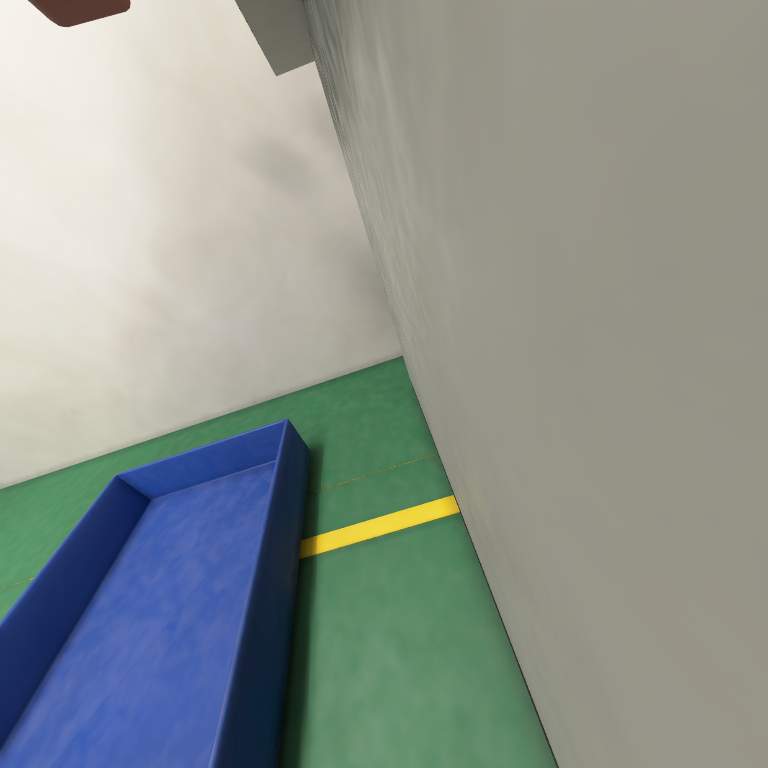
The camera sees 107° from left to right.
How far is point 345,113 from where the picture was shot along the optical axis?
37.8cm

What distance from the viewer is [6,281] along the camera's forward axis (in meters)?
1.032

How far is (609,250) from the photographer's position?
49 mm

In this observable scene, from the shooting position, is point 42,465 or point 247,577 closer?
point 247,577

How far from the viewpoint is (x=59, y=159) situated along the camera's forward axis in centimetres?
87.4

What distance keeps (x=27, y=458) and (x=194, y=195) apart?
1679 millimetres

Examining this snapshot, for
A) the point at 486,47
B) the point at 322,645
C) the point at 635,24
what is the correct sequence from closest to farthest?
the point at 635,24 → the point at 486,47 → the point at 322,645

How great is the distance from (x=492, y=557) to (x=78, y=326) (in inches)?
65.26

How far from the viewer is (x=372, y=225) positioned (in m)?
0.536

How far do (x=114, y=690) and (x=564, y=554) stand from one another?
1.064 m

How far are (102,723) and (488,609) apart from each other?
2.790 ft

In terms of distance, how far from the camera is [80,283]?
1.067 metres

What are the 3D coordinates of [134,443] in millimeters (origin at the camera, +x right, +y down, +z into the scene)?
(-1340, 319, 1516)

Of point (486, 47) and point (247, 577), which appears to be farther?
point (247, 577)

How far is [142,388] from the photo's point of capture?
1.342 metres

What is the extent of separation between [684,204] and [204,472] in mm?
1302

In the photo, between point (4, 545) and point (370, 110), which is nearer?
point (370, 110)

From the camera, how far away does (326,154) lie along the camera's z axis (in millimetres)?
952

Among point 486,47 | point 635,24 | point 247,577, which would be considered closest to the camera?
point 635,24

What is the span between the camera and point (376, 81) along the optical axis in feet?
0.546

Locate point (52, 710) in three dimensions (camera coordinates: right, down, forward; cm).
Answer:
(-75.6, 74.5, 64.4)

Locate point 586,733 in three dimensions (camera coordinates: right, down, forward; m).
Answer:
(0.125, 0.216, 0.174)

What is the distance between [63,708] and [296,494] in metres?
0.648
